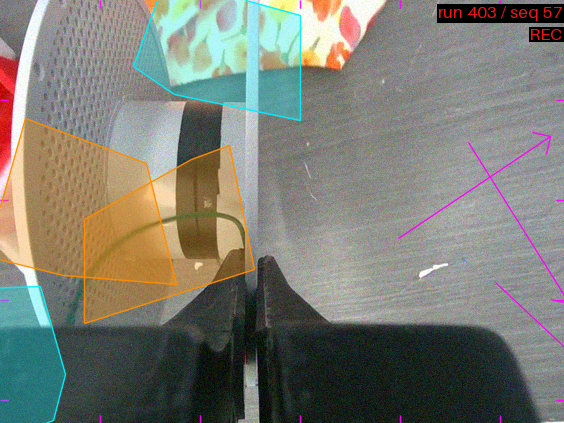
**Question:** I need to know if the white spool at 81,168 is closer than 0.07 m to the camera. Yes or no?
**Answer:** no

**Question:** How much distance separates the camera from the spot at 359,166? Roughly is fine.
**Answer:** 0.37 m

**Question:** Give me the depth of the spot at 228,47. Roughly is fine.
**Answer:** 0.37 m

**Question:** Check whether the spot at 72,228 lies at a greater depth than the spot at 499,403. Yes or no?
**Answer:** yes

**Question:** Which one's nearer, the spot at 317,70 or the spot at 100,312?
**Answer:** the spot at 100,312

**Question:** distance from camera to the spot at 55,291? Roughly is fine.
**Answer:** 0.11 m

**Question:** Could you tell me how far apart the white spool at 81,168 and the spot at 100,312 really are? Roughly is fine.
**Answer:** 0.06 m

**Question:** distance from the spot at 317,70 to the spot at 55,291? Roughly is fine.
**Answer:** 0.31 m

